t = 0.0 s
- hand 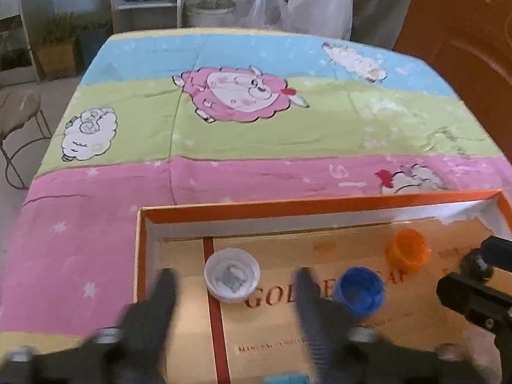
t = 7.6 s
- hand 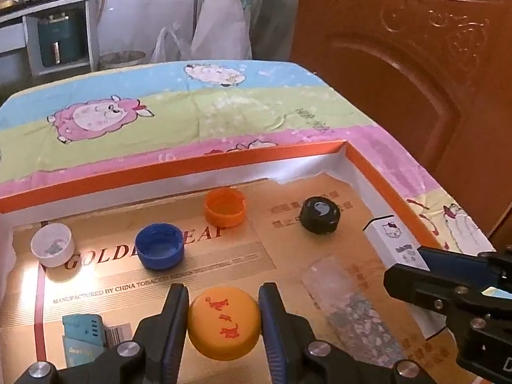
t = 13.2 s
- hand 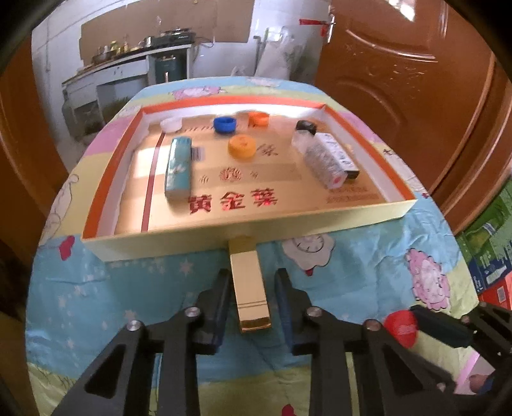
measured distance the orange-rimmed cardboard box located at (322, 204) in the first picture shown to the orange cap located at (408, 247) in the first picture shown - 7.7 centimetres
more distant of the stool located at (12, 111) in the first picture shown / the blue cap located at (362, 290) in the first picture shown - the stool
